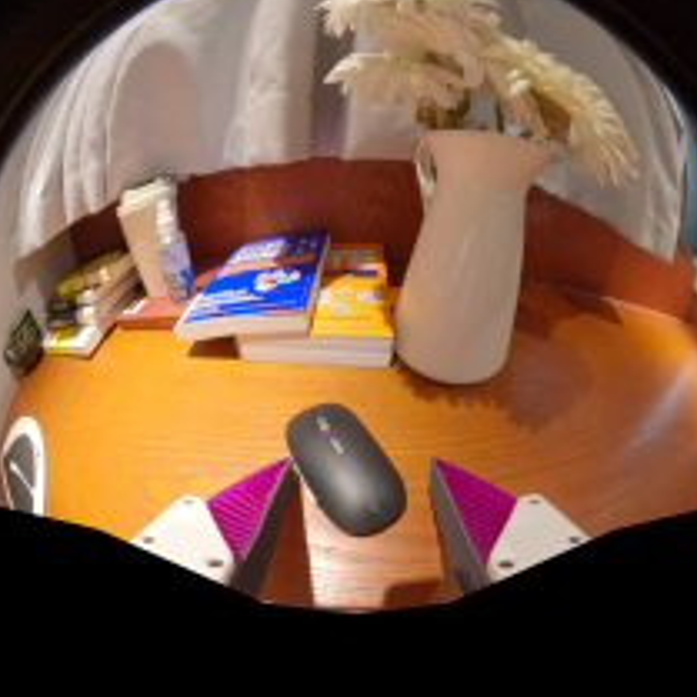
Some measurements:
* **viewer distance to pixel <168, 531>:** 0.070 meters
* **3D dist pixel <125, 228> to pixel <168, 531>:** 0.377 meters
* **pixel <571, 525> vs pixel <571, 458> nearer:** Pixel <571, 525>
* **distance camera to pixel <241, 498>:** 0.107 meters
